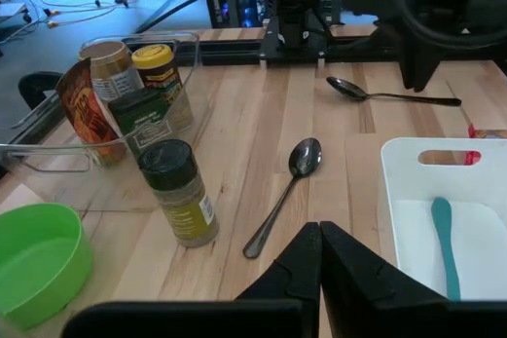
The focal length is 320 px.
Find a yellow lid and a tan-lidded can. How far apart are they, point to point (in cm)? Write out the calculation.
Yellow lid: pixel (152, 56), depth ≈ 38.4 cm
Tan-lidded can: pixel (115, 78), depth ≈ 39.8 cm
Offset across the image ≈ 5.8 cm
Depth offset = 39.8 - 38.4 = 1.4 cm
Distance = sqrt(offset across the image^2 + depth offset^2) = sqrt(5.8^2 + 1.4^2) = 6.0 cm
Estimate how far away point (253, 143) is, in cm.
43.3
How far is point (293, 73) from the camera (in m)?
0.570
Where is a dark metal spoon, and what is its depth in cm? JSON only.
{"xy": [306, 156], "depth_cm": 38.1}
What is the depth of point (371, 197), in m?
0.355
